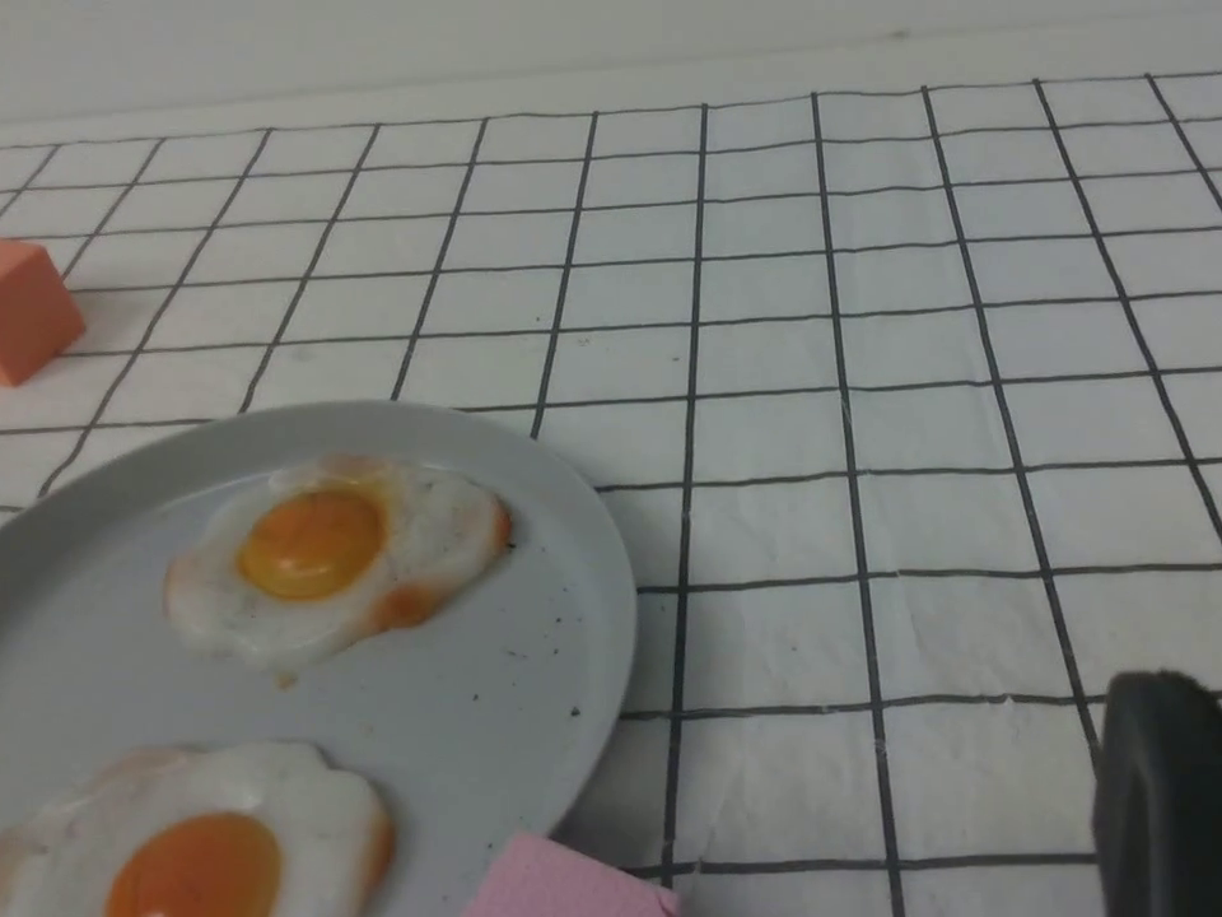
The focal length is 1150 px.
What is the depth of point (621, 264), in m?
0.415
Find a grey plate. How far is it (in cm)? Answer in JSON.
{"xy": [465, 704], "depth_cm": 27.5}
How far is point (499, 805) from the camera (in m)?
0.254
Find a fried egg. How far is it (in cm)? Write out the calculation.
Position in the image: (233, 832)
Opposite edges: (8, 829), (393, 829)
Span in pixels = 393 - 8 = 385 px
Real span: about 8.5 cm
Distance = focal length * real span / span in pixels = 1150 * 8.5 / 385 = 25.4 cm
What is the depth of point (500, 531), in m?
0.312
